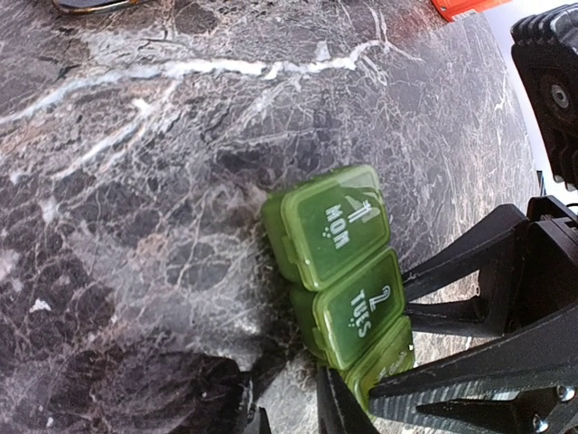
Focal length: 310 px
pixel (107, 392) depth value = 7 cm
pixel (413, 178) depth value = 16 cm
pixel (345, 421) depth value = 6 cm
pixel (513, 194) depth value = 29 cm
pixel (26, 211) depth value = 6 cm
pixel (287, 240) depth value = 8 cm
